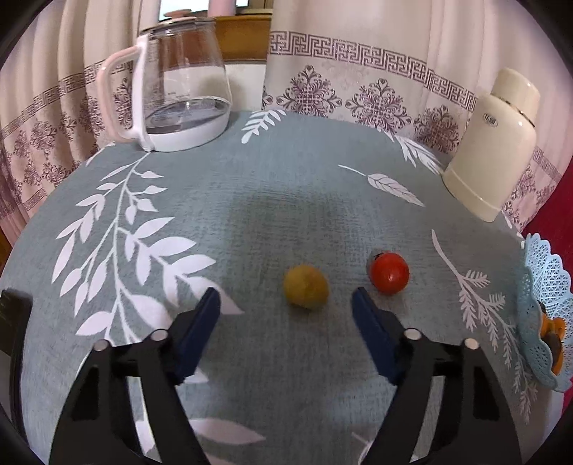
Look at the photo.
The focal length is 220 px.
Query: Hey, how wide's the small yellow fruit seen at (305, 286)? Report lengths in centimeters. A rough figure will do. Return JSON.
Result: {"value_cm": 3}
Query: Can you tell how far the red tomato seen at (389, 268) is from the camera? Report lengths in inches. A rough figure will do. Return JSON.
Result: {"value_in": 5}
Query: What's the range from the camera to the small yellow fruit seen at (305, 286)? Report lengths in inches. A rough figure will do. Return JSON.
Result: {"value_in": 5}
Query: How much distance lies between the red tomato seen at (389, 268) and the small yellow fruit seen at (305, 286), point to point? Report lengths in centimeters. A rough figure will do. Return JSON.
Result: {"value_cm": 6}
